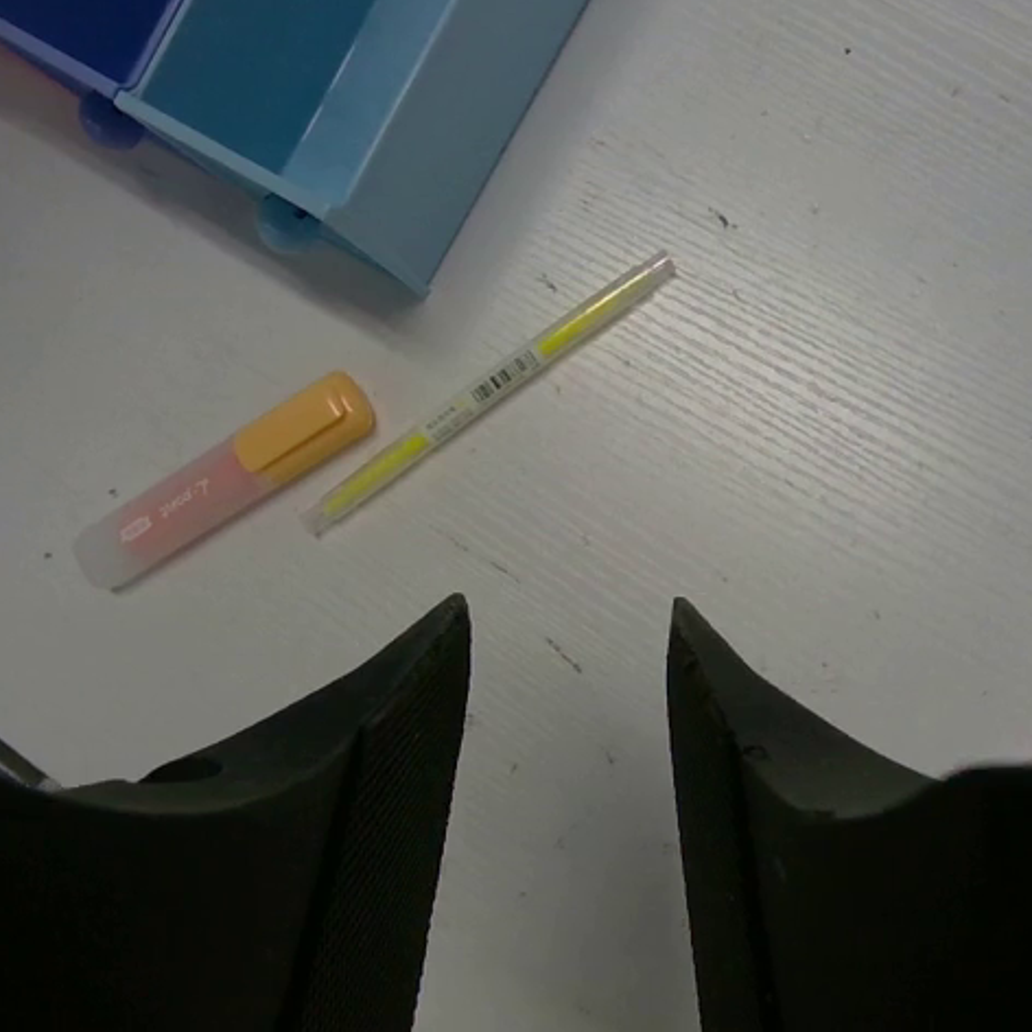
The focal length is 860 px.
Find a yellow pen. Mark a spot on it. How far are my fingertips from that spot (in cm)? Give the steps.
Where the fingertips would meet: pixel (567, 615), depth ~ 14.9 cm
Yellow pen: pixel (643, 278), depth ~ 28.4 cm
Forward = object depth - fingertip depth = 28.4 - 14.9 = 13.5 cm
Right of the fingertips ~ 2.0 cm
Down from the fingertips ~ -9.7 cm
Total distance = sqrt(forward**2 + right**2 + down**2) = sqrt(13.5**2 + 2.0**2 + (-9.7)**2) = 16.7 cm
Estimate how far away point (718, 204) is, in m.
0.284
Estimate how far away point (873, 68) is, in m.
0.278
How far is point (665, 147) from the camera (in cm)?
28.7
